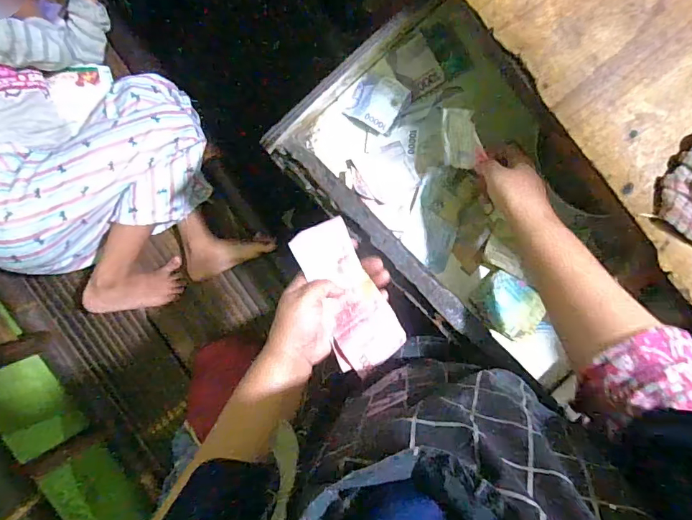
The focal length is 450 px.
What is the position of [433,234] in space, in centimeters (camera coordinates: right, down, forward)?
(11.0, -3.2, 55.9)

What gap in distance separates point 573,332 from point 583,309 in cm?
2.3

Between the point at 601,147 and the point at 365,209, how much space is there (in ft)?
0.78

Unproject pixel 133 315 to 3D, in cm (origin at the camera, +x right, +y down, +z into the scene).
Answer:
(-46.9, 12.3, 98.5)

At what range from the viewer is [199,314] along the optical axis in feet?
3.18

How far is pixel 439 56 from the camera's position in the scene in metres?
0.54

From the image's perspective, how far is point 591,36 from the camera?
398 mm

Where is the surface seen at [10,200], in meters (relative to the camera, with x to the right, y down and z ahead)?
(-0.523, -0.092, 0.695)

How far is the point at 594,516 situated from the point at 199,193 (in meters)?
0.83

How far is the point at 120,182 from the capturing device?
0.76 meters

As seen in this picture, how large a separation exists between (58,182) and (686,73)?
2.766 ft

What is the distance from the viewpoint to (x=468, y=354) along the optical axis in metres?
0.51

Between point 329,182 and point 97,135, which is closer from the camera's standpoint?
point 329,182

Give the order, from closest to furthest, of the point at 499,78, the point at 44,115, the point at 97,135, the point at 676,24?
the point at 676,24 < the point at 499,78 < the point at 97,135 < the point at 44,115

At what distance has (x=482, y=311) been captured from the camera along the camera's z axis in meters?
0.56

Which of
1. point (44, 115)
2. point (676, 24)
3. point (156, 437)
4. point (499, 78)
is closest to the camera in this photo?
point (676, 24)

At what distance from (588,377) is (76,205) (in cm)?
77.4

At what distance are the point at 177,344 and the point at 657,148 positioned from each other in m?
0.90

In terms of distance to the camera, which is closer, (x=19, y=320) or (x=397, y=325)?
(x=397, y=325)

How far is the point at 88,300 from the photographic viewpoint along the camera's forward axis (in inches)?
31.69

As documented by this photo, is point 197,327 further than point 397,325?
Yes

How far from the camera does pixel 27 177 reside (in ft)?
2.35

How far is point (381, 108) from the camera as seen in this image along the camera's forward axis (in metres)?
0.54
